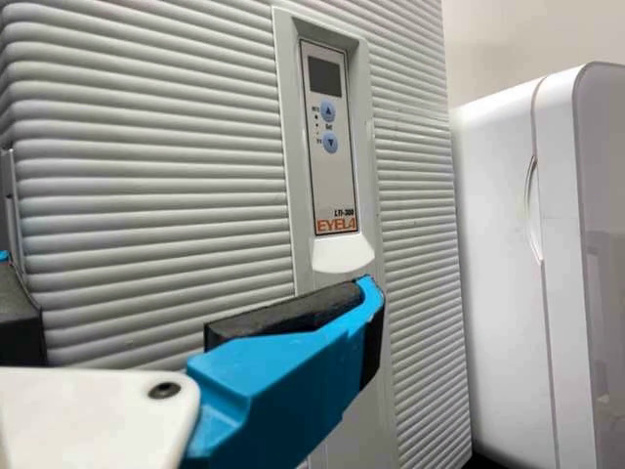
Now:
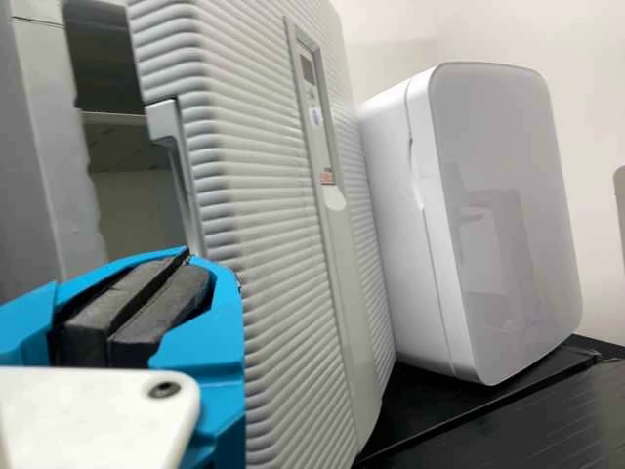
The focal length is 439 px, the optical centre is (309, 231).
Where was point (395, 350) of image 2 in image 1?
[472, 446]
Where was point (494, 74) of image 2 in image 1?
out of view
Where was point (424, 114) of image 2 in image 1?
[561, 129]
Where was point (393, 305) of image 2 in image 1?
[474, 383]
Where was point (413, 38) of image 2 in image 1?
[501, 42]
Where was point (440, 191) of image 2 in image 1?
[576, 241]
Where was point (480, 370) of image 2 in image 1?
out of view
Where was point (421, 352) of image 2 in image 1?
[511, 454]
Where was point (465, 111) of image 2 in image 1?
[615, 131]
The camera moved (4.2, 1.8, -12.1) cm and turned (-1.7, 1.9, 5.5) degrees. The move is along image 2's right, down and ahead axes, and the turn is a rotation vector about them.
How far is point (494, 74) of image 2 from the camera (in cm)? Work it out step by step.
Same point in image 1: out of view, so can't triangulate
Estimated depth ≈ 44.7 cm
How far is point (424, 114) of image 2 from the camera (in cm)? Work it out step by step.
Same point in image 1: (561, 129)
Lens distortion: small
Corrected for the turn = (561, 129) rotated by (1.7, -1.9, -5.5) degrees = (533, 94)
Parallax in x = 533 - 424 = 109 px
Pixels from centre = 533 - 309 = 224 px
Depth = (focal length × move right - pixels from centre × move ahead) / parallax = (439 × 4.2 - 224 × (-12.1)) / 109 = (1843.8 - (-2710.4)) / 109 = 4554.2 / 109 = 41.8 cm
